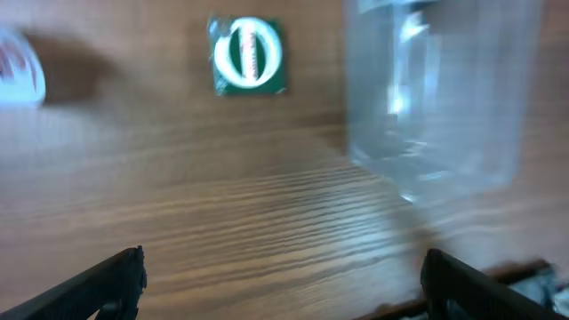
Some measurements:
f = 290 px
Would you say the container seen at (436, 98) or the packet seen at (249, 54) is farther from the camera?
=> container
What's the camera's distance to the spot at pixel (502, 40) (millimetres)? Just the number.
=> 369
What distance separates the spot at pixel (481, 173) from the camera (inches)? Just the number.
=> 15.9
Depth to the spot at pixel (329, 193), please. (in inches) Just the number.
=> 13.2
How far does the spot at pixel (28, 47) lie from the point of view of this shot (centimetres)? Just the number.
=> 22.7
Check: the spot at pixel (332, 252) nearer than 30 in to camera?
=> yes
